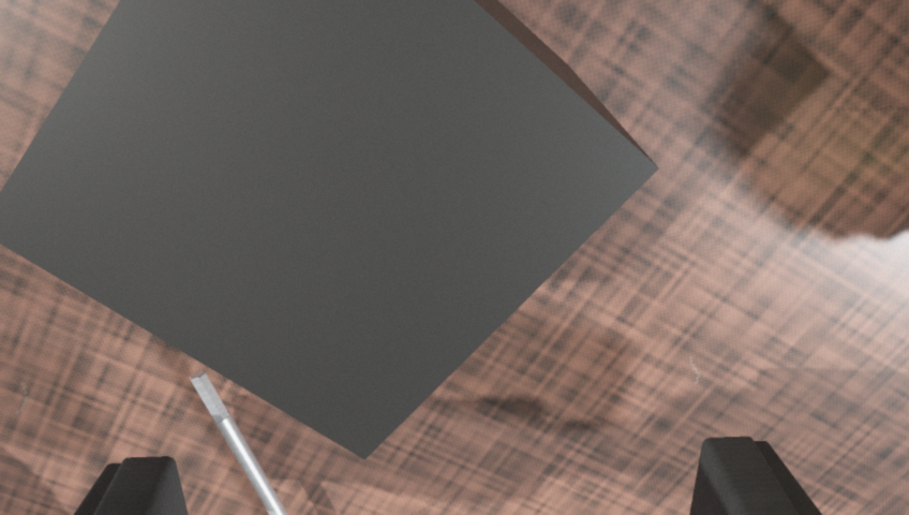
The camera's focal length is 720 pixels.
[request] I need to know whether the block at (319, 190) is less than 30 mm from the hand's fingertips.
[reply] no
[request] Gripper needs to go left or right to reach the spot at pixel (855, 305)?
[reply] Right, that's it.
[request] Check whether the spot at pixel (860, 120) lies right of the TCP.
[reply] yes
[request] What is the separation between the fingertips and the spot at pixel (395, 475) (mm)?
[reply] It measures 27 mm.
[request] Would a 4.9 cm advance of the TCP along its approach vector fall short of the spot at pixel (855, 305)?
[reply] no
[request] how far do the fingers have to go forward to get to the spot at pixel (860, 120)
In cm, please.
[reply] Still 2.1 cm.
